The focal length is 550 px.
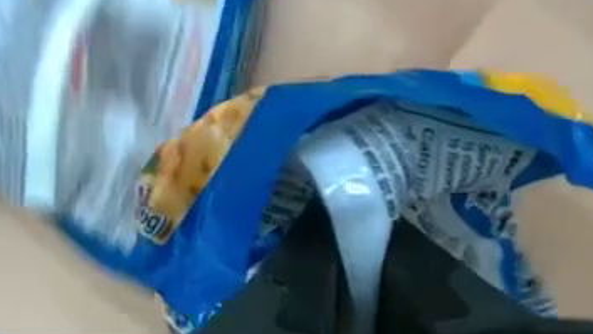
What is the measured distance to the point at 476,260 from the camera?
0.118 meters

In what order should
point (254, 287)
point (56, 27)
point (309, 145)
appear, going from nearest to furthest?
point (254, 287) → point (309, 145) → point (56, 27)

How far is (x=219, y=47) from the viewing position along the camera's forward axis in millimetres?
164

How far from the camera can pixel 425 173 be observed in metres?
0.101

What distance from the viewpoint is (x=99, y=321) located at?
0.206 metres

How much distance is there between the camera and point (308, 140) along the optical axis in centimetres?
9.2

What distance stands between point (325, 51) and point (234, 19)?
38mm

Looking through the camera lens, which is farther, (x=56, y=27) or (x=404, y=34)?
(x=404, y=34)

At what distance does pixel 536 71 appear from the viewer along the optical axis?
18.8 cm

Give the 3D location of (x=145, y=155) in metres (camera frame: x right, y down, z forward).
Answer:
(-0.045, -0.004, 0.163)

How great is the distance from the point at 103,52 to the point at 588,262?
180mm

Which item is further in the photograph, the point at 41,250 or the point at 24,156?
the point at 41,250

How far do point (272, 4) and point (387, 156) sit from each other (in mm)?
112

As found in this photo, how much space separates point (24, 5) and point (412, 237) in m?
0.133

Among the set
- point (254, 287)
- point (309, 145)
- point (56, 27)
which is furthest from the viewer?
point (56, 27)

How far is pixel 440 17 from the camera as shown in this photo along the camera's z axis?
0.611 feet

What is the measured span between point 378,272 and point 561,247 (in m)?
0.142

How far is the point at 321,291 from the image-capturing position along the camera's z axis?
68 millimetres

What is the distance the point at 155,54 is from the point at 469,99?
0.325 feet

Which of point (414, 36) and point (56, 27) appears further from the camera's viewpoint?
point (414, 36)

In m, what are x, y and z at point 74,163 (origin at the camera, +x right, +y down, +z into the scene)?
(-0.067, -0.001, 0.164)

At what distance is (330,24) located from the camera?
0.188 meters

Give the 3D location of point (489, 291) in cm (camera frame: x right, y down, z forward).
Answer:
(2.4, 1.5, 6.9)
